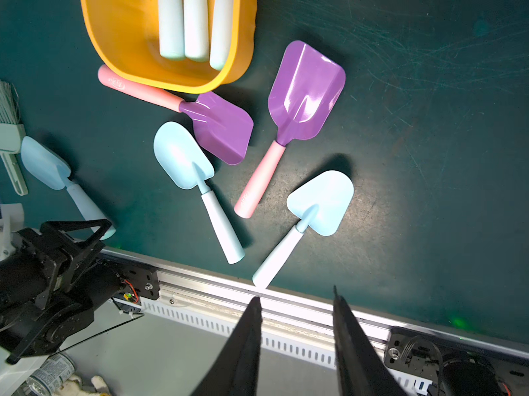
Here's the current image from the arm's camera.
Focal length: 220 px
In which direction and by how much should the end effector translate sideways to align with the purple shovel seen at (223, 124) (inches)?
Left by 3.4 inches

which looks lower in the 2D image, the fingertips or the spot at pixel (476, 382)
The spot at pixel (476, 382)

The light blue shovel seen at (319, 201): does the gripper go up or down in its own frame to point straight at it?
Down

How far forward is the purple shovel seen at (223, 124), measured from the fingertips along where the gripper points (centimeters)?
21.1 centimeters

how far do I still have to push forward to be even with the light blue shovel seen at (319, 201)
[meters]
0.177 meters

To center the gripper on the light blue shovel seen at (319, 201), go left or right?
Right

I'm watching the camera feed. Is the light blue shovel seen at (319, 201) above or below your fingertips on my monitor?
Above

